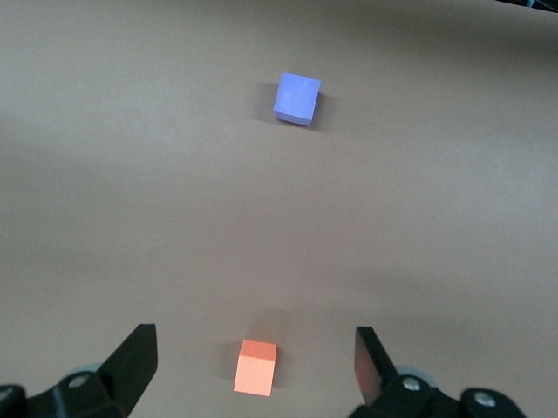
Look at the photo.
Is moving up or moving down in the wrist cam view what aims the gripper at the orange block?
Down.
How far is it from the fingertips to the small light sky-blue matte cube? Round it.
42 centimeters.
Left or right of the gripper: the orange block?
Left.
